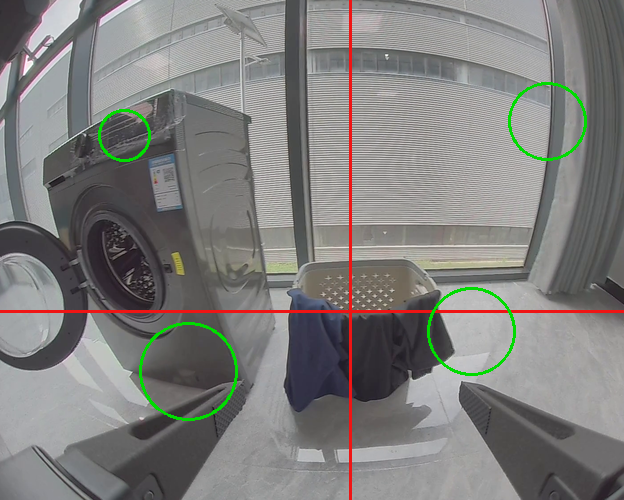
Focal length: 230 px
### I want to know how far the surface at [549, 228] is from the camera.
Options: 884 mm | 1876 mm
884 mm

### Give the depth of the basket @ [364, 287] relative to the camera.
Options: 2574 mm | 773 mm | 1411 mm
773 mm

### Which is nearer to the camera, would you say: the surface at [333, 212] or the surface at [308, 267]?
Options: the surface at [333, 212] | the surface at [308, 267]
the surface at [308, 267]

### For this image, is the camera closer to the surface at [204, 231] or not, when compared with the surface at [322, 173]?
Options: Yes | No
Yes

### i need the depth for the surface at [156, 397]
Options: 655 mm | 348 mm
655 mm

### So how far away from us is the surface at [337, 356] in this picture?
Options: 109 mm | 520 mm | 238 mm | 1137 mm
520 mm

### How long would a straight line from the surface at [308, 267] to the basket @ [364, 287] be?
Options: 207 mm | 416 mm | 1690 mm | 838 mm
207 mm

